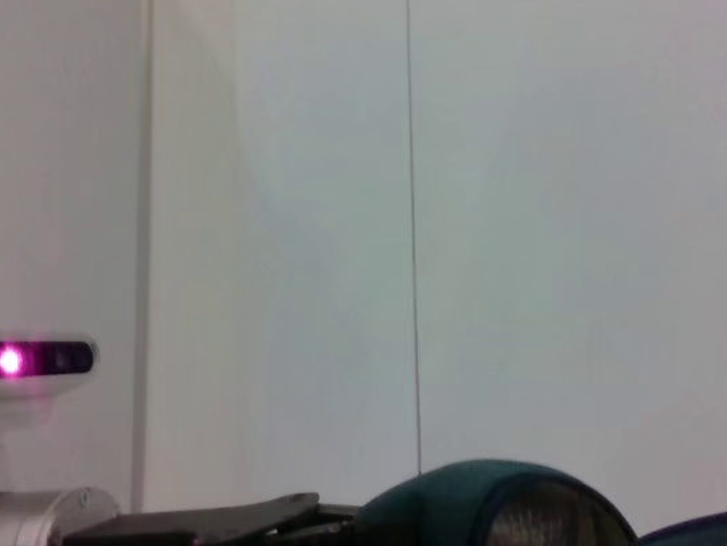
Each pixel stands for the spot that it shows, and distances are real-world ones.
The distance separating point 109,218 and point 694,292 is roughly 39.3 in.
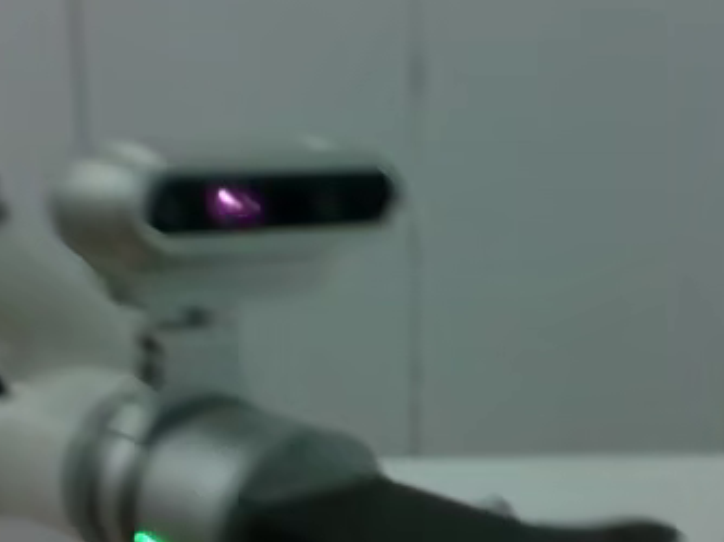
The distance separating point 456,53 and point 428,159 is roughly 4.2 in.
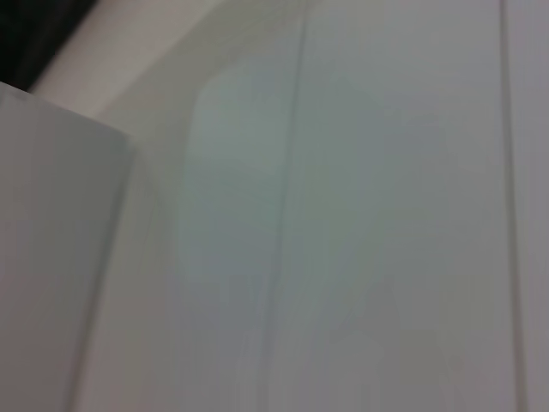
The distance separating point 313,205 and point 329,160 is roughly 2.6 in.
